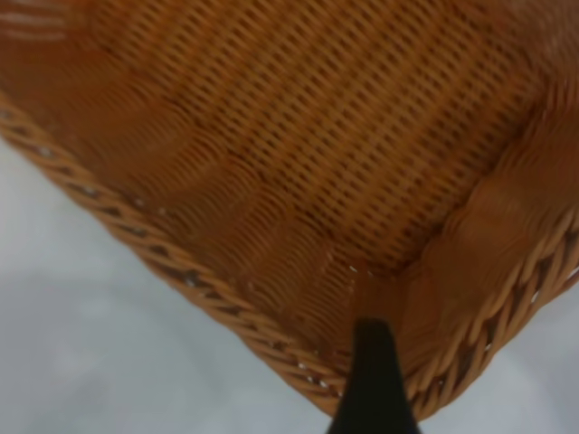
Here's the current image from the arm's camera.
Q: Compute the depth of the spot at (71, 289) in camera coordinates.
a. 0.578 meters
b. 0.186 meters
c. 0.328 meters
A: c. 0.328 meters
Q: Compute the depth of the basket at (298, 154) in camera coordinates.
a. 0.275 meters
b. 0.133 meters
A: a. 0.275 meters
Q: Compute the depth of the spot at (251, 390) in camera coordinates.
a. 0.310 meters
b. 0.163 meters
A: a. 0.310 meters
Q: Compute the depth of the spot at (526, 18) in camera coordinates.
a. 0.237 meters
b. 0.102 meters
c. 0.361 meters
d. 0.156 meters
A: a. 0.237 meters
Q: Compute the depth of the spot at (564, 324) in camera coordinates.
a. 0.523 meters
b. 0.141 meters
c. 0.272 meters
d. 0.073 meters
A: c. 0.272 meters
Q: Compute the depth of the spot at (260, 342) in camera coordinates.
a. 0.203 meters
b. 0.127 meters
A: a. 0.203 meters
